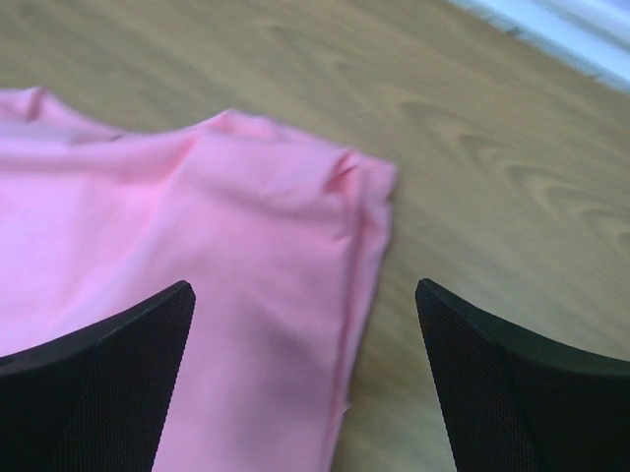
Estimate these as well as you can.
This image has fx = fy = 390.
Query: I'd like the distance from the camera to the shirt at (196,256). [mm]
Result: 208 millimeters
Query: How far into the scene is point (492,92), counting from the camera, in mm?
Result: 205 millimeters
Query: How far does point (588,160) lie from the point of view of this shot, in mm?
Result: 194 millimeters
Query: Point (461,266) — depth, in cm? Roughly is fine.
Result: 20 centimeters
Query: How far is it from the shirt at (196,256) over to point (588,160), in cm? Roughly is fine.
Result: 21 centimeters
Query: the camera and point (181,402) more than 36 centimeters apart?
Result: no
